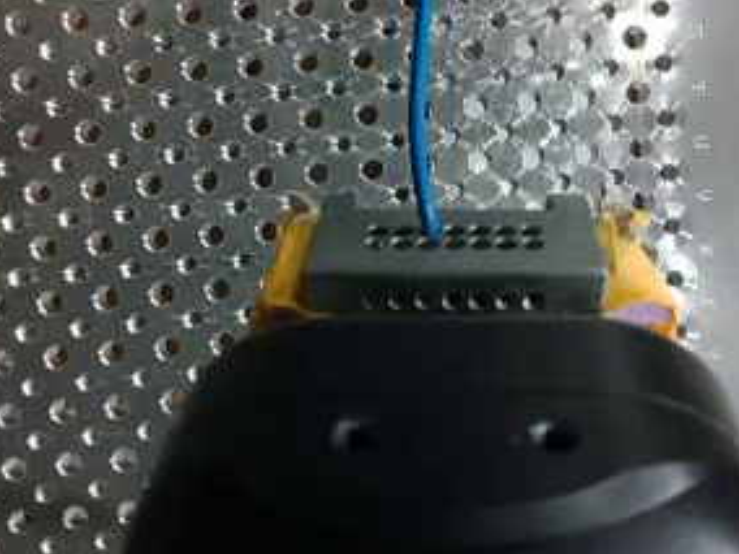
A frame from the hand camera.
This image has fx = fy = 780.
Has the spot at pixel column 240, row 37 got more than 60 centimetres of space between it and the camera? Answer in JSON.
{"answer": false}

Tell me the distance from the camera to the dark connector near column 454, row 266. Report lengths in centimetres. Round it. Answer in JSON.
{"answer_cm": 11}

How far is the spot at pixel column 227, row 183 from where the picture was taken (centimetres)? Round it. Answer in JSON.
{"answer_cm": 29}

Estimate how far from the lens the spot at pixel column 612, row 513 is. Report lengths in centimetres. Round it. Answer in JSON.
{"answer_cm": 6}

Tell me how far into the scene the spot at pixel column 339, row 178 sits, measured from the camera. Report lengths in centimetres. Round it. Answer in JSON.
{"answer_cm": 29}

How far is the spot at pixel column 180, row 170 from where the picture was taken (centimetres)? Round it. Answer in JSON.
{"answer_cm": 29}

